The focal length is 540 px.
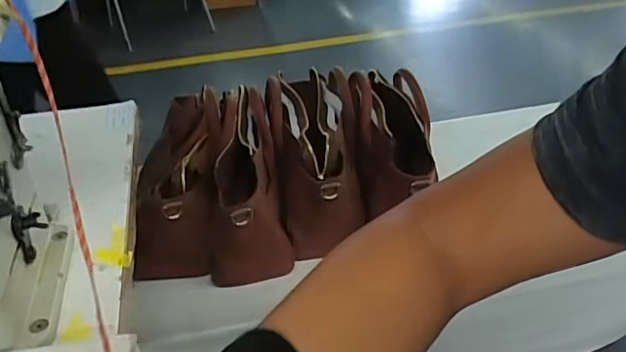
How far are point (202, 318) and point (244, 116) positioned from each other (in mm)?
291

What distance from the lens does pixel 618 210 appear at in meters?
0.28

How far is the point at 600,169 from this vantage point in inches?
10.86

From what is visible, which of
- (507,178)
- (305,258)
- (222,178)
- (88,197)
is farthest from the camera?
(305,258)

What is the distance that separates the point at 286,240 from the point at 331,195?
120mm

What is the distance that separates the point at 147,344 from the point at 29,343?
282 mm

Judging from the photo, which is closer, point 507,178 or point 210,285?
point 507,178

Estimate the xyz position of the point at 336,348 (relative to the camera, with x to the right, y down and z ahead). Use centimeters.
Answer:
(1.3, 9.6, 30.4)

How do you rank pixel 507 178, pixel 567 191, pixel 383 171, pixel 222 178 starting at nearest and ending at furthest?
pixel 567 191, pixel 507 178, pixel 222 178, pixel 383 171

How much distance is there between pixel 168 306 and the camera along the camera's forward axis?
78.5 cm

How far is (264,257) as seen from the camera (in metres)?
0.81

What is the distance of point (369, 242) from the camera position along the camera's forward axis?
1.145ft

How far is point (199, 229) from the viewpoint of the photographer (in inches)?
29.59

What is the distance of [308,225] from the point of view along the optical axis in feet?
2.65

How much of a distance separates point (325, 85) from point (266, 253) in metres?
0.28

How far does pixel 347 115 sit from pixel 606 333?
628mm

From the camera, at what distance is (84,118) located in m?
0.81

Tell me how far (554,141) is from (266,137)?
0.51m

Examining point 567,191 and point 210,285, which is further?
point 210,285

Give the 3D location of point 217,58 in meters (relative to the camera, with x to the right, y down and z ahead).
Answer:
(-0.509, -0.629, 2.849)

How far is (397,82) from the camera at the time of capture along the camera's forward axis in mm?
843

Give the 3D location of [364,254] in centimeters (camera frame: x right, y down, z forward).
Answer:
(3.2, 4.9, 34.2)
